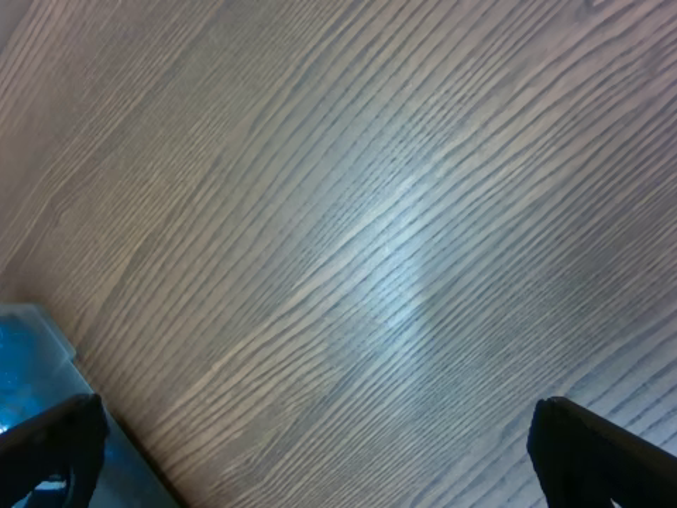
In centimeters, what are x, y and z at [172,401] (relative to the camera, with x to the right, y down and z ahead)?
(-13.9, 12.4, 37.7)

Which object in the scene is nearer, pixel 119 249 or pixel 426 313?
pixel 426 313

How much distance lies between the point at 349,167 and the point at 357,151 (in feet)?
0.041

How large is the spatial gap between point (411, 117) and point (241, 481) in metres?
0.307

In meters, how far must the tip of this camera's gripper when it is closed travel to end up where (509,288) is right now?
0.240

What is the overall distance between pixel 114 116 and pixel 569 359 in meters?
0.402

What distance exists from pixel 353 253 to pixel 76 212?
26.1 centimetres

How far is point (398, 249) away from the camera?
32.4 centimetres

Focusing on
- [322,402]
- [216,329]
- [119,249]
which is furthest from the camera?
[119,249]

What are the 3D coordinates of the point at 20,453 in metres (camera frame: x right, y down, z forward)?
(-0.048, 0.030, 0.067)

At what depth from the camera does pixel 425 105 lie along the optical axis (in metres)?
0.319

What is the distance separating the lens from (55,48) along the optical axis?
41.0 centimetres

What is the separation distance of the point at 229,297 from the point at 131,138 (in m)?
0.164

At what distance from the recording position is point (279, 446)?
13.82 inches

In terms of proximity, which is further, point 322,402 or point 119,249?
point 119,249

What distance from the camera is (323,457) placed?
1.119 ft

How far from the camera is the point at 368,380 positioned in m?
0.331

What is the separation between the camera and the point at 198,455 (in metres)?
0.371

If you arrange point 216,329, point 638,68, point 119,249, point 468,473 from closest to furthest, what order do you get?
point 638,68
point 468,473
point 216,329
point 119,249

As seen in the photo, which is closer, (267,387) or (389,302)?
(389,302)

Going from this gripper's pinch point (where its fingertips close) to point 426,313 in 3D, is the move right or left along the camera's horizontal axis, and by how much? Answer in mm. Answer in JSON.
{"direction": "right", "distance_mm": 65}

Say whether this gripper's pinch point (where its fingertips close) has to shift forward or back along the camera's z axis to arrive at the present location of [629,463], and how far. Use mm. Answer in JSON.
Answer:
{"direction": "back", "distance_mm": 26}

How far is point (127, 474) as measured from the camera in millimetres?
350

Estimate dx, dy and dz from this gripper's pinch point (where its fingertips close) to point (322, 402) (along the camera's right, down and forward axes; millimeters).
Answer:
(-8, 76, 246)

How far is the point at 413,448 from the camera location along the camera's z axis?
32.2 cm

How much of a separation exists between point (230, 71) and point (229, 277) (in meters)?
0.164

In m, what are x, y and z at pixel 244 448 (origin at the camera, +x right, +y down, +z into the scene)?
(-0.075, 0.154, 0.359)
